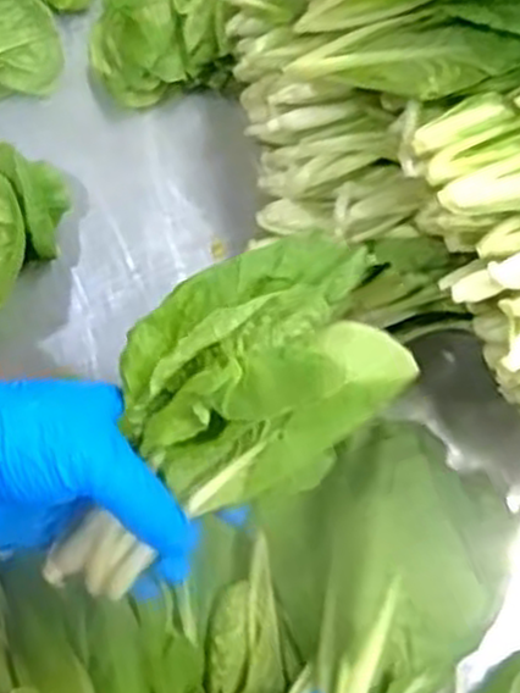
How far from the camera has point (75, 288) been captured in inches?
21.85

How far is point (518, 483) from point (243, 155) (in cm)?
25.2

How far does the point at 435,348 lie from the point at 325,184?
4.95 inches

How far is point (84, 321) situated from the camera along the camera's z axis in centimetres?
55.4

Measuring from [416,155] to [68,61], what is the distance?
257 millimetres

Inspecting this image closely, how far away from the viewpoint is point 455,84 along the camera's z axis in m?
0.430

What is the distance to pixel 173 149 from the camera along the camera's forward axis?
22.58 inches

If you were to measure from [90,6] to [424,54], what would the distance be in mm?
252

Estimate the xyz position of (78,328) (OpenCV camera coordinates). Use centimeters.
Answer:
(-11.2, -1.2, 55.3)

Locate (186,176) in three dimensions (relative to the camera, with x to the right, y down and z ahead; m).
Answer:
(-0.048, -0.110, 0.571)

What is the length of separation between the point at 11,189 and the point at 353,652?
30.4 centimetres

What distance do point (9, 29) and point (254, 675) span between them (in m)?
0.402

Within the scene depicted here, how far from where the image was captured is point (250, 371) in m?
0.391

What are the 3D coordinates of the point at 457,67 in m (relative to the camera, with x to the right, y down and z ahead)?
(0.091, -0.132, 0.427)

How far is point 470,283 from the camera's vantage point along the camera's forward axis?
0.427 meters

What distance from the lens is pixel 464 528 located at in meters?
0.528

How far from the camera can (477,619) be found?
20.80 inches

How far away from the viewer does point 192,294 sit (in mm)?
425
